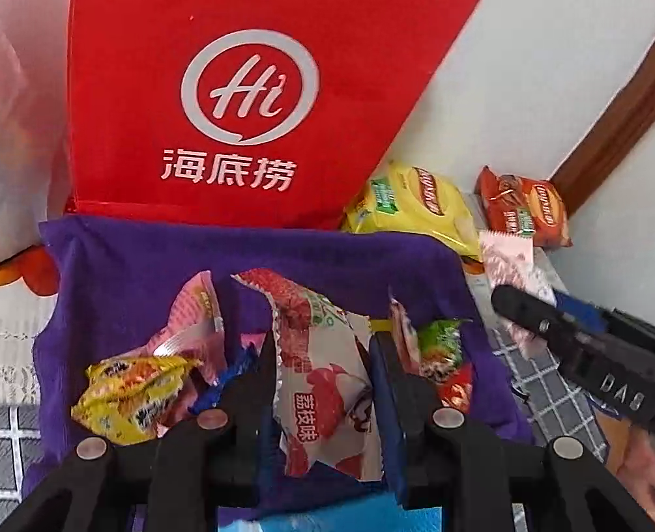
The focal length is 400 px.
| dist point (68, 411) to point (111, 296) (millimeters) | 99 |
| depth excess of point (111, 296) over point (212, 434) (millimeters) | 185 |
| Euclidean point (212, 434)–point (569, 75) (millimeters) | 567 |
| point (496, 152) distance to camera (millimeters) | 515 |
